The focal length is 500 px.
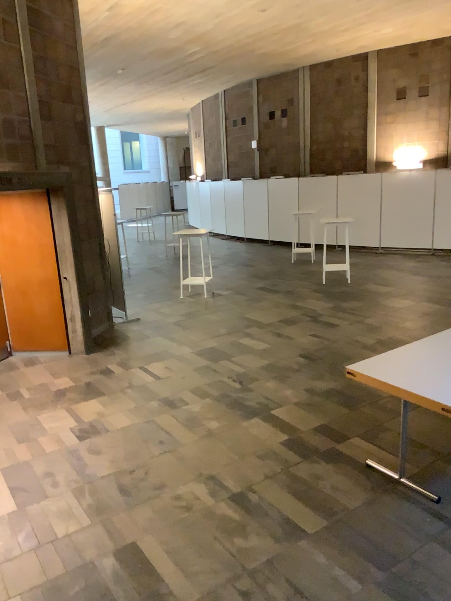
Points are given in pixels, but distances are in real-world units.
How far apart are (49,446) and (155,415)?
3.04 feet

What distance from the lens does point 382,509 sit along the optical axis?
123 inches

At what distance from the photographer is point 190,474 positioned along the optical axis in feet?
11.8

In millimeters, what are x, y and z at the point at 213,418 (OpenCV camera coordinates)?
(-95, 1099, 4406)

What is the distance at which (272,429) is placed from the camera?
4.14m

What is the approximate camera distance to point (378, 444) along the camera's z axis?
383cm

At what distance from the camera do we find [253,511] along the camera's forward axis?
10.4ft

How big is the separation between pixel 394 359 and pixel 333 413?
38.5 inches

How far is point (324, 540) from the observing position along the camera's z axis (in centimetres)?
289

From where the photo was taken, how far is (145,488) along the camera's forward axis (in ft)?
11.3

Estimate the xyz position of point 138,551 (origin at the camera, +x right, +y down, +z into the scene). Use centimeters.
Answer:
(-50, 150, 288)

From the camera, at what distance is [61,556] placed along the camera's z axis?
2.87 m

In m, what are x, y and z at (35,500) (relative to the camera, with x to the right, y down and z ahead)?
(-1.28, 1.40, 3.37)

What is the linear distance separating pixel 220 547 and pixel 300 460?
1017 millimetres

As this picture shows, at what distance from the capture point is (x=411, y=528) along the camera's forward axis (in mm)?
2943
